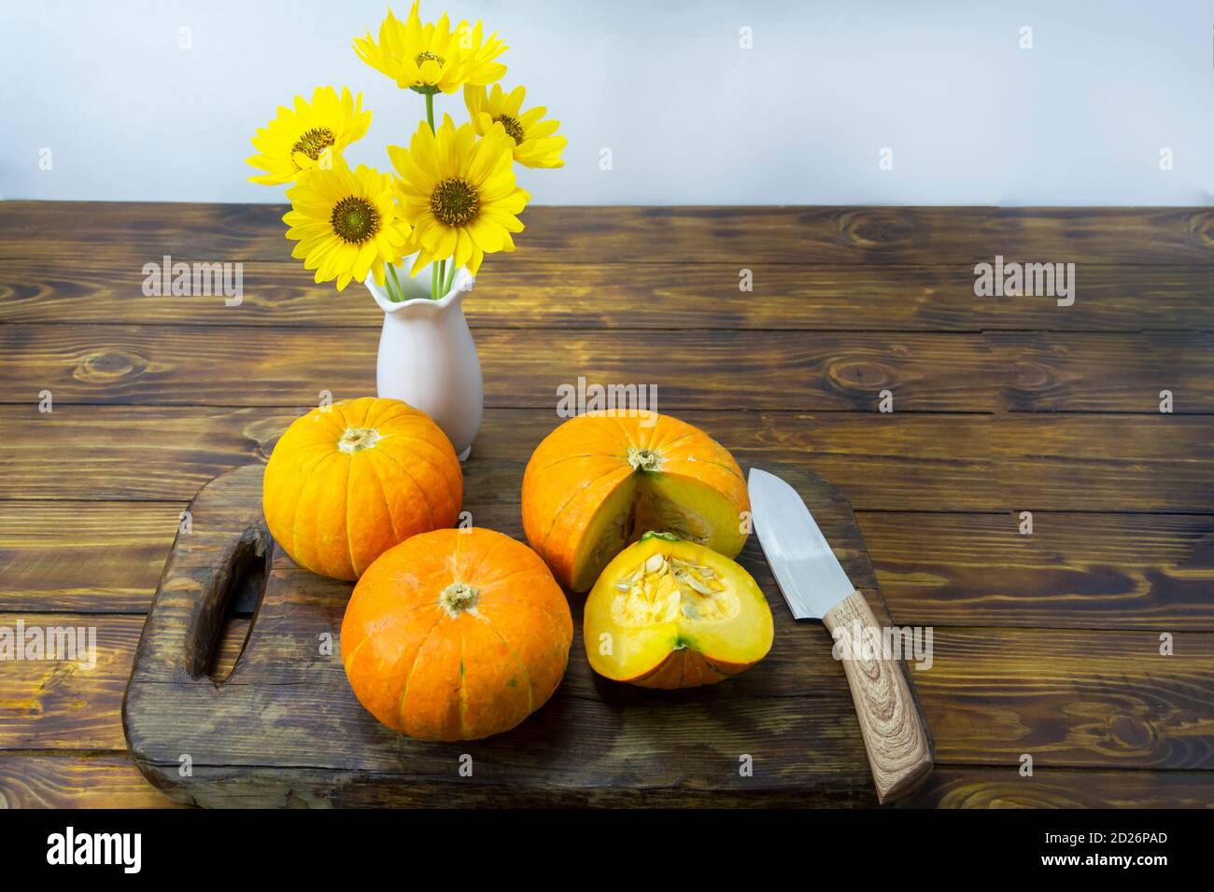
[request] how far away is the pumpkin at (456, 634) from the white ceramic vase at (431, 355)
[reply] 8.8 in
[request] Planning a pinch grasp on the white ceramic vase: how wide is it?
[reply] 2.6 in
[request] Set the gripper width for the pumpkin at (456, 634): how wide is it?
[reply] 4.9 in
